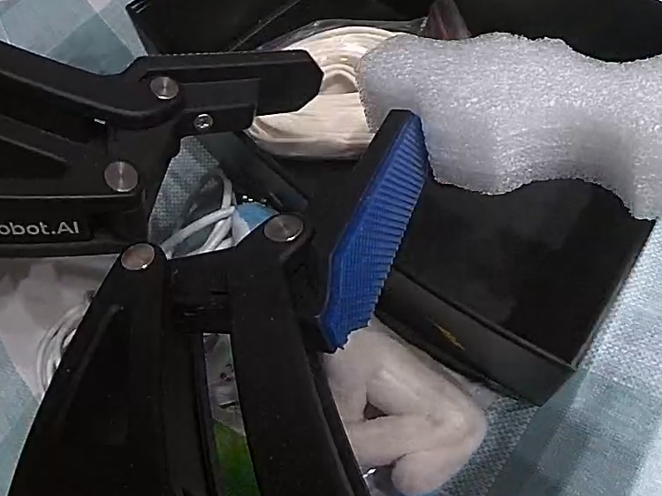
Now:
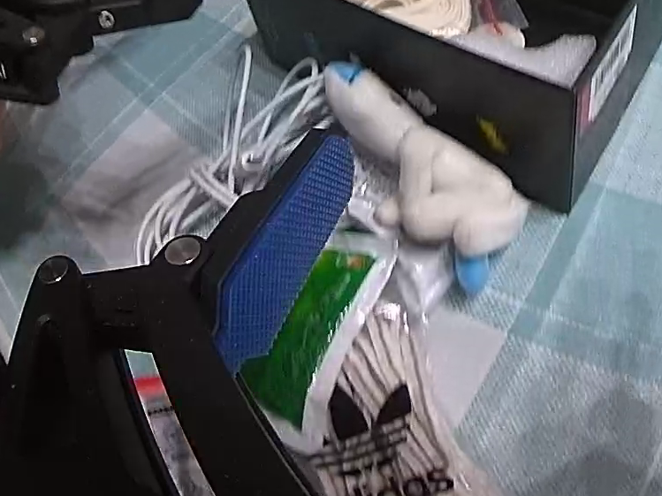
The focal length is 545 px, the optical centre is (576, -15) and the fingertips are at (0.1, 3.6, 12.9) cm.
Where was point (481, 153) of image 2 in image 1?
[435, 357]
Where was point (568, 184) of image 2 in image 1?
[543, 387]
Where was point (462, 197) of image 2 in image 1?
[405, 431]
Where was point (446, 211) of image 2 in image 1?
[384, 448]
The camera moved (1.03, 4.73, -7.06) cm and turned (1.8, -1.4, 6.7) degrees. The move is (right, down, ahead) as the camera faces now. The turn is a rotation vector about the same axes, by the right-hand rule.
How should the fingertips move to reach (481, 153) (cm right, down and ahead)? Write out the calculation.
In image 1: (435, 357)
Lens distortion: too large to triangulate
Depth by eye ≈ 19.6 cm
Right of the camera ≈ -3.6 cm
Down from the camera ≈ 6.3 cm
From the fingertips = (right, down, depth) - fingertips = (-3.6, 6.3, 19.6) - (0.1, 3.6, 12.9) = (-3.7, 2.7, 6.7) cm
Would the fingertips close on that exact spot? no
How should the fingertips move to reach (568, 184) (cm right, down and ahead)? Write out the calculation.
In image 1: (543, 387)
Lens distortion: too large to triangulate
Depth by eye ≈ 18.5 cm
Right of the camera ≈ -0.3 cm
Down from the camera ≈ 7.1 cm
From the fingertips = (right, down, depth) - fingertips = (-0.3, 7.1, 18.5) - (0.1, 3.6, 12.9) = (-0.4, 3.5, 5.6) cm
Would the fingertips close on that exact spot? no
